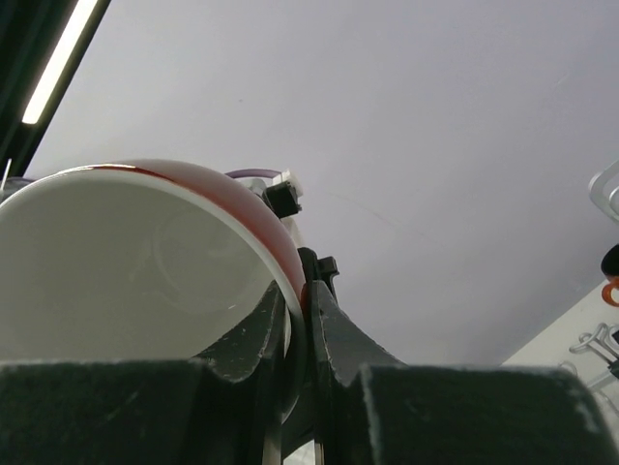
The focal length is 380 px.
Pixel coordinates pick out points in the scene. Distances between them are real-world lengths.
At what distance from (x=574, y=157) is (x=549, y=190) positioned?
6.0 cm

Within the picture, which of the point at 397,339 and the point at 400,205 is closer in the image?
the point at 400,205

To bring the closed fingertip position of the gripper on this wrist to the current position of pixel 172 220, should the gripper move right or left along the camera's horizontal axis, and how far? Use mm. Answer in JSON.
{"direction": "left", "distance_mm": 55}

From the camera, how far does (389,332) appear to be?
0.73 m

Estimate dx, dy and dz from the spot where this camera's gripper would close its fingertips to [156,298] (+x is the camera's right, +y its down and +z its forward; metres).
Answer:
(-0.067, 0.009, 0.026)

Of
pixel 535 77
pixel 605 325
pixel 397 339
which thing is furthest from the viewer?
pixel 397 339

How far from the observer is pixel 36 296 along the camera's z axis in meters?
0.15

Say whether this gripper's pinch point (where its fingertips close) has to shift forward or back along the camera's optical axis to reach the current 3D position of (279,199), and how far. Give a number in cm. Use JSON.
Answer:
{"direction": "forward", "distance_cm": 11.5}

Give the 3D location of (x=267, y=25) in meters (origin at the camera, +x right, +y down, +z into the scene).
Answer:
(-0.069, -0.347, 0.622)

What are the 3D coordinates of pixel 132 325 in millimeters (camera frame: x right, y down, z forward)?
(-80, 40, 170)

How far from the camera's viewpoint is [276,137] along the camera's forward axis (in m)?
0.67

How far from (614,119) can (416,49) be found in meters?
0.32

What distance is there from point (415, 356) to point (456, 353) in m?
0.08

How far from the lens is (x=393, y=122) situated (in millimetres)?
627

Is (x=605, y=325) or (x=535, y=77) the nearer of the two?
(x=605, y=325)

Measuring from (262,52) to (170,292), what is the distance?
0.57 meters

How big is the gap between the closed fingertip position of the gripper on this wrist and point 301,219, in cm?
55.8

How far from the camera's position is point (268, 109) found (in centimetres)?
66.0

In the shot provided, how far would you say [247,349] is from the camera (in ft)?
0.27

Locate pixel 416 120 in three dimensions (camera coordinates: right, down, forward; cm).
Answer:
(17.6, -18.9, 61.9)

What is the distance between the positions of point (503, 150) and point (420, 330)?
1.157 ft

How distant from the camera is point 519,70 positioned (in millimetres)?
572

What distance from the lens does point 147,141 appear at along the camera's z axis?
2.363 ft

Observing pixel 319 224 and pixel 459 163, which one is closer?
pixel 459 163

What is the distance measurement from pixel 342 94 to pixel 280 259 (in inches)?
22.45

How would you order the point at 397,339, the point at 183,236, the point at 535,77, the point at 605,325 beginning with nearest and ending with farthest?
the point at 183,236
the point at 605,325
the point at 535,77
the point at 397,339

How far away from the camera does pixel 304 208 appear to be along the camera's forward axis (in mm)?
697
